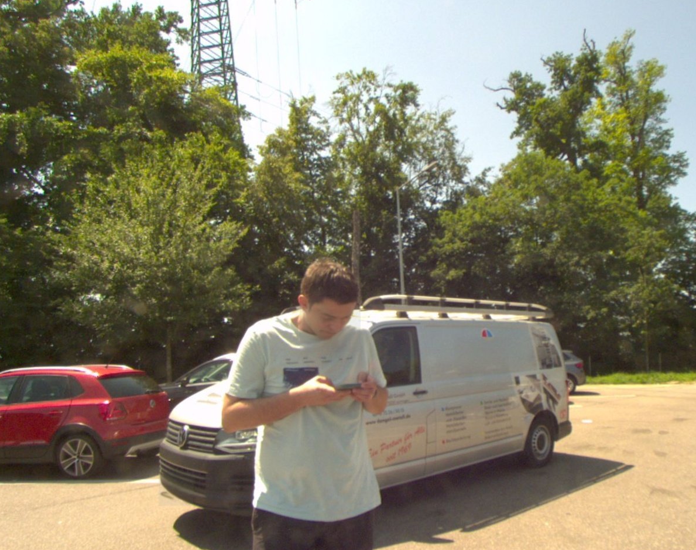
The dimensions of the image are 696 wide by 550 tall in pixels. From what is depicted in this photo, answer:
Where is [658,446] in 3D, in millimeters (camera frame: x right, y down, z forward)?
(5130, 2768, 7932)

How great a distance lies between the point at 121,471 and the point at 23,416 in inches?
62.4

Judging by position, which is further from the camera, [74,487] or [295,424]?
[74,487]

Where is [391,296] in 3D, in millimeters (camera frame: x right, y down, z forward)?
(2559, 1213, 28806)

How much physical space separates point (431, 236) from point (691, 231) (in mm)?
21330

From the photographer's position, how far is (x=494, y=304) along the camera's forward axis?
2685cm

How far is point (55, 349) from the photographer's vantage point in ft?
70.8

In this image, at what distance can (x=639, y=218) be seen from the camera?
29.8 metres

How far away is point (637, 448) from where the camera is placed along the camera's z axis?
25.1ft

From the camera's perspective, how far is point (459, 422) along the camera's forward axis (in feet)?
17.4

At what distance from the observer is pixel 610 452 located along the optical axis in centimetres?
761

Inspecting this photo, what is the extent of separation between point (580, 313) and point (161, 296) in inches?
739

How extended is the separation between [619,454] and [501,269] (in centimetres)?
1961

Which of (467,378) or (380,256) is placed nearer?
(467,378)

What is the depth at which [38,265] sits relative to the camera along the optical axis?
25.7m

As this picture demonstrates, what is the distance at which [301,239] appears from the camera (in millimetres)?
26853

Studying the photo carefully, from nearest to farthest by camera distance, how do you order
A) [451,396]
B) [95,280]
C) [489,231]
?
[451,396]
[95,280]
[489,231]

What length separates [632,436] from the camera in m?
8.84

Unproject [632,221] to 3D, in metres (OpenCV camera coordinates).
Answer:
(15.98, -2.99, 28.87)

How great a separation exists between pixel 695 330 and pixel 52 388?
120 feet

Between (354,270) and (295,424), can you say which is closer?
(295,424)

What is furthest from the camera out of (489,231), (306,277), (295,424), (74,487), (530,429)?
(489,231)

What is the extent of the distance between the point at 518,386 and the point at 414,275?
24.4 m
